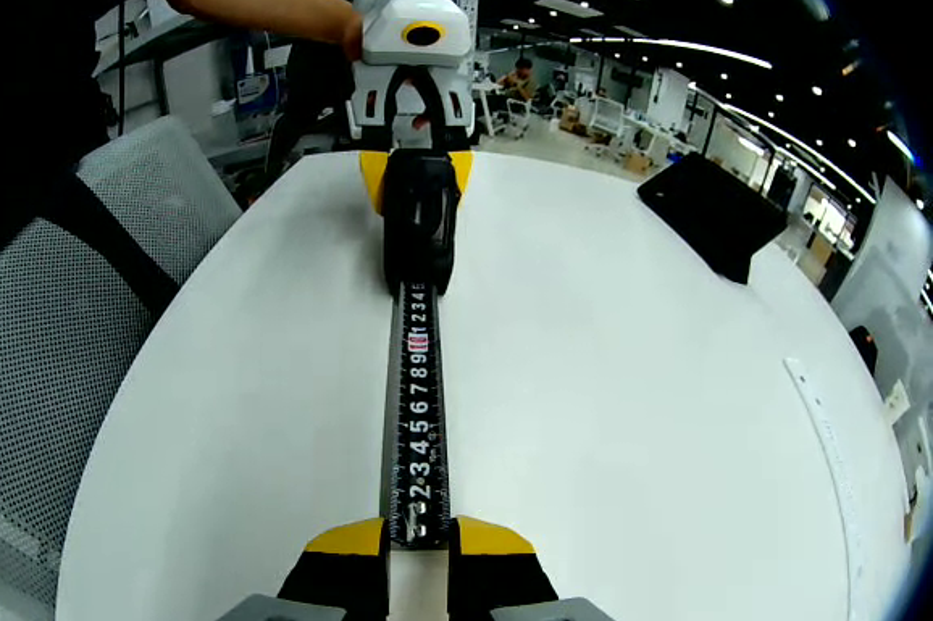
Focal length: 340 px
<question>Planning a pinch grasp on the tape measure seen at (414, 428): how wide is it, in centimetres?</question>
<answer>~2.5 cm</answer>
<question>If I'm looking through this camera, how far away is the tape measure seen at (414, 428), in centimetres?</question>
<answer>~14.6 cm</answer>
